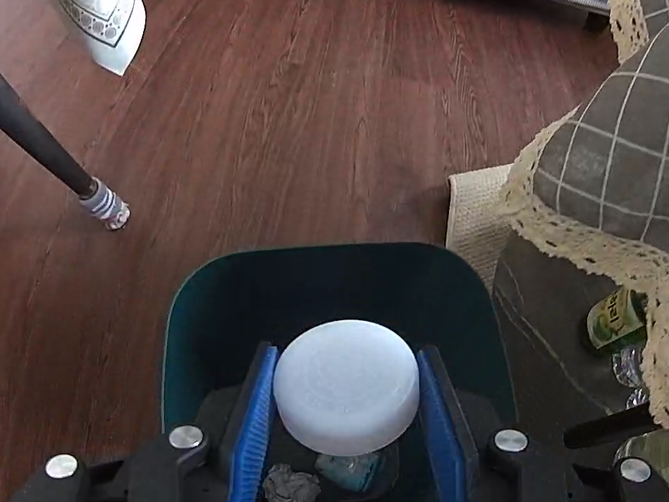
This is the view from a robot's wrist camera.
### Assuming grippers parked at each side edge of the image and the closer one picks things up, will the left gripper pick up the green bottle at [611, 319]?
No.

### To make 'the white round lid is ___ the camera than the green bottle at [611, 319]' false, which would you put in the blank, closer to or farther from?
Farther from.

### Moving at the same steady speed straight from the camera, which could the gripper reach last, the white round lid or the crumpled grey wad?
The crumpled grey wad.

### Right or left: which direction should I push the dark green trash bin at [223, 302] to widen its gap from the photo's centre line?
Left.

### With image x growing to the right, if the target is the green bottle at [611, 319] and the gripper is at the white round lid, is the error (target x minus gripper x) negative or positive?
Positive.

